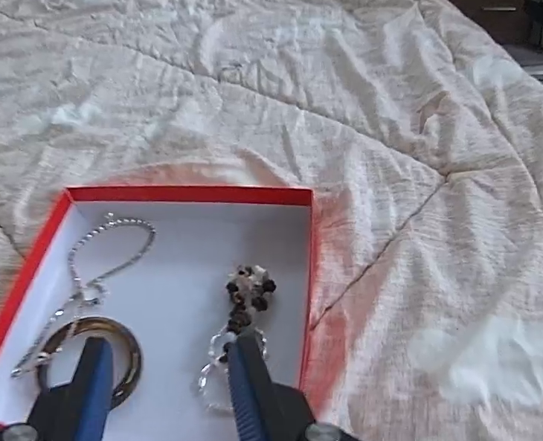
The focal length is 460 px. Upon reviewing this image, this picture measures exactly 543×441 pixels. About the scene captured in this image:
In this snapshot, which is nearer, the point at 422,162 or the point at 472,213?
the point at 472,213

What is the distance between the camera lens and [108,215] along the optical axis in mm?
368

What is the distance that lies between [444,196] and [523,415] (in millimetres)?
183

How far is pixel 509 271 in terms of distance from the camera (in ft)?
0.969

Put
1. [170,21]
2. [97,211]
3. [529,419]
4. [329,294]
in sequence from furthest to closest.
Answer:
1. [170,21]
2. [97,211]
3. [329,294]
4. [529,419]

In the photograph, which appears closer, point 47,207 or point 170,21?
point 47,207

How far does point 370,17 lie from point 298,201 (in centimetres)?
38.8

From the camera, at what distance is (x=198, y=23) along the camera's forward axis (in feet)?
2.145

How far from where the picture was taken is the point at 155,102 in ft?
1.662

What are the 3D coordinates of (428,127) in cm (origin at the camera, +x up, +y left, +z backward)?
(8.6, -15.0, -40.8)

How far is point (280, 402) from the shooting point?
9.1cm

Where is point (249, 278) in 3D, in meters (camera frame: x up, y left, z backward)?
(-0.040, 0.015, -0.317)

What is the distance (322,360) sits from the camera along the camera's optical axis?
271 millimetres

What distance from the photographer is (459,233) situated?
322 millimetres

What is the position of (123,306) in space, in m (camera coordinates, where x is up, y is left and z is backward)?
(-0.063, 0.107, -0.317)

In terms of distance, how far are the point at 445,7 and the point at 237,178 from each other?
1.429 ft

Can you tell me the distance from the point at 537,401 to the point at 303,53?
45.8cm

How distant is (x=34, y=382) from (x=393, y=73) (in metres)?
0.453

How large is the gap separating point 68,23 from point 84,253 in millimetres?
608

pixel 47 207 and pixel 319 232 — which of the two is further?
pixel 47 207

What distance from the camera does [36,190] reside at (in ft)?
1.316

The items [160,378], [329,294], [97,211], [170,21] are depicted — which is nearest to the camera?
[160,378]

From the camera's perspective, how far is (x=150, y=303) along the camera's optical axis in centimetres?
31.7
